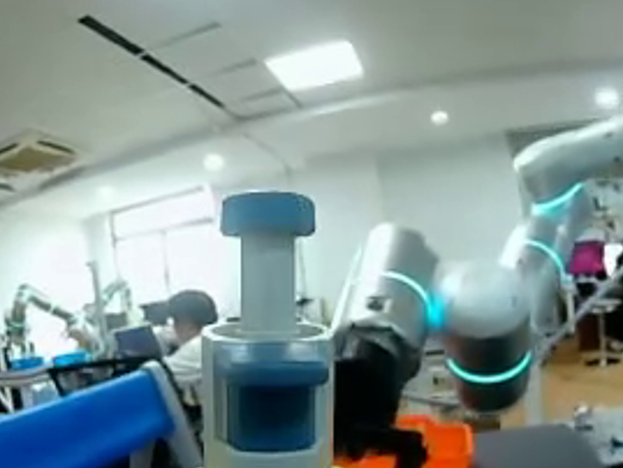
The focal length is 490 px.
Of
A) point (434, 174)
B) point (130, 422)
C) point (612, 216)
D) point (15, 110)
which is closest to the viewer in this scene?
point (130, 422)

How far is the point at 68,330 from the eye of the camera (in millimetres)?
2735

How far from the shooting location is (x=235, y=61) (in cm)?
319.8

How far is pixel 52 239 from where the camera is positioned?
5.659 meters

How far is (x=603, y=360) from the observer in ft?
13.091

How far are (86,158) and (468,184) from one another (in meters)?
4.137

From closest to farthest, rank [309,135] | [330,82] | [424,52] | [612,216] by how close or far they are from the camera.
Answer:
[612,216], [424,52], [330,82], [309,135]

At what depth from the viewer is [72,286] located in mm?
5845

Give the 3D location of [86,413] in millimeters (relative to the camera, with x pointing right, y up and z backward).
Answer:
(-186, -147, -359)

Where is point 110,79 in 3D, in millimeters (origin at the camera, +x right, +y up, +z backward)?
(-1330, 1077, -3025)

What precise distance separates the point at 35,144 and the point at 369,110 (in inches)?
116.40

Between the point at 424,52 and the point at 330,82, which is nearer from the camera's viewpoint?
the point at 424,52

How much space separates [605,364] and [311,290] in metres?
3.364

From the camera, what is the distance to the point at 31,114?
3172 millimetres

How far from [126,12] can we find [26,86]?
0.995 metres

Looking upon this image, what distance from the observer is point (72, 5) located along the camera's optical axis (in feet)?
6.961

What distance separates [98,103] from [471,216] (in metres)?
4.054

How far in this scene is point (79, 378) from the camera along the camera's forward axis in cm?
148.9

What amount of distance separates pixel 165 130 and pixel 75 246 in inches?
110.80

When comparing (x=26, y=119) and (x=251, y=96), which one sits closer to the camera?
(x=26, y=119)

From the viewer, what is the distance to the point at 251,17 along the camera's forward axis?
8.784 feet

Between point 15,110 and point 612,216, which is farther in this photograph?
point 15,110

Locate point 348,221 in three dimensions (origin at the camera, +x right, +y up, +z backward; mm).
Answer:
(431, 149, -5698)
